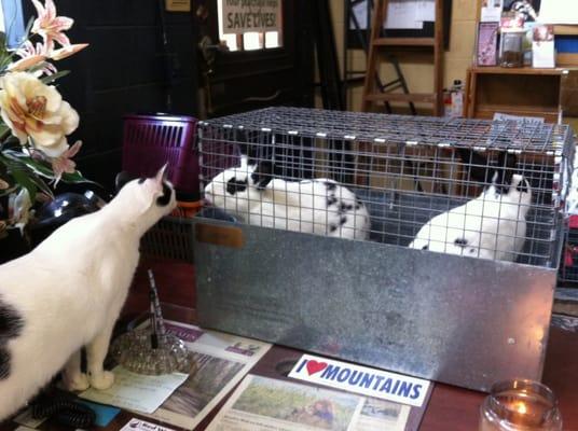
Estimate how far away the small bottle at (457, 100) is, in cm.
296.3
